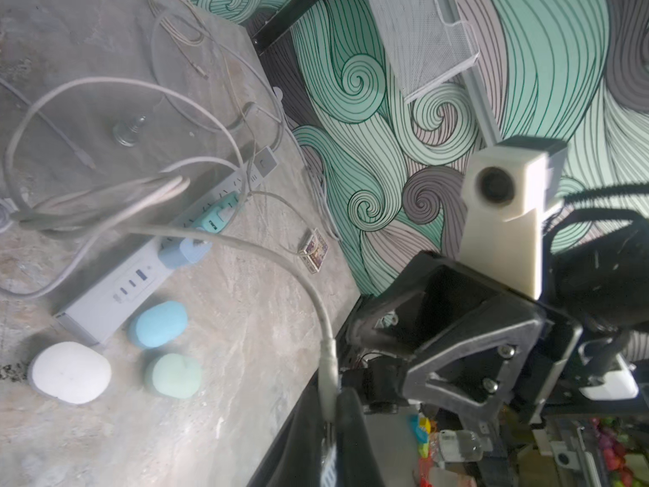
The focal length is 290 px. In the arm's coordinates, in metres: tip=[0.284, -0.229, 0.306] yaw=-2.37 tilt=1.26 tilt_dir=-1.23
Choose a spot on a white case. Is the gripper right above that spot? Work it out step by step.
White case: at (70, 371)
Going straight down, the gripper lands at: (52, 424)
Offset right in the picture ≈ -0.008 m (measured parallel to the ground, though from here the point appears right of the landing spot)
Offset up in the picture ≈ 0.036 m
Picture right, in the arm's axes = (cos(yaw), sin(yaw)) = (cos(-2.37), sin(-2.37)) = (-0.717, -0.697)
Picture up, in the arm's axes = (-sin(yaw), cos(yaw)) = (0.697, -0.717)
Move = offset right · picture right + offset up · picture up = -0.008 · (-0.717, -0.697) + 0.036 · (0.697, -0.717) = (0.031, -0.020) m
Target = tip + move = (0.284, -0.229) + (0.031, -0.020) = (0.315, -0.249) m
Distance to move = √(0.031² + (-0.020)²) = 0.037 m
Lined up (within 0.02 m)? 0.037 ≥ 0.02, so no
